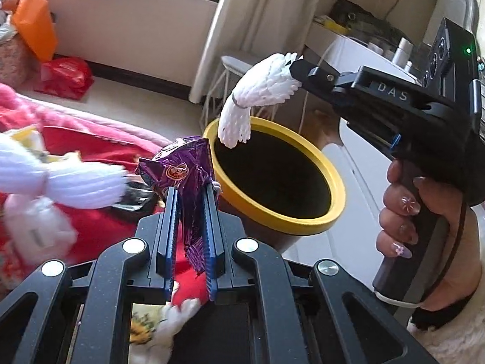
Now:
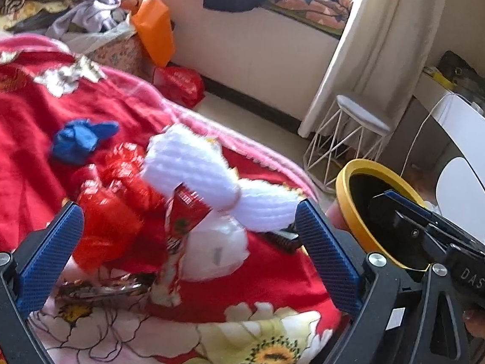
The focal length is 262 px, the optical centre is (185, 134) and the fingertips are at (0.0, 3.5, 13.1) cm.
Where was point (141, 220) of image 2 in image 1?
out of view
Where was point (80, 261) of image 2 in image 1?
out of view
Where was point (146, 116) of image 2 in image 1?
out of view
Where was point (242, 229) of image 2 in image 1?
[49, 209]
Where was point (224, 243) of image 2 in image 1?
[37, 224]
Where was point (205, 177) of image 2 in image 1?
[7, 167]
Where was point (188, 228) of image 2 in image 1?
out of view
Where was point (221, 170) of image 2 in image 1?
[23, 159]
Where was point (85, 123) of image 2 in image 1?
out of view
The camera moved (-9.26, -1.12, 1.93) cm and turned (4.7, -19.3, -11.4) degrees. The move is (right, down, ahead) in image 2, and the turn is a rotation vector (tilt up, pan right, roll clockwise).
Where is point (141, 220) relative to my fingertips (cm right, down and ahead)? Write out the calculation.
In image 1: out of view, so can't triangulate
Depth by eye ≈ 19.4 cm
Right of the camera ≈ -3.4 cm
Down from the camera ≈ 6.7 cm
From the fingertips = (right, down, depth) - fingertips = (-3.4, 6.7, 19.4) - (0.0, 3.5, 13.1) = (-3.4, 3.2, 6.3) cm
Would closing now pinch that exact spot? no
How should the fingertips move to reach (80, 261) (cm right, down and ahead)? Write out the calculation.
In image 1: out of view, so can't triangulate
Depth by eye ≈ 15.2 cm
Right of the camera ≈ -7.1 cm
Down from the camera ≈ 8.6 cm
From the fingertips = (right, down, depth) - fingertips = (-7.1, 8.6, 15.2) - (0.0, 3.5, 13.1) = (-7.1, 5.1, 2.1) cm
Would closing now pinch that exact spot? no
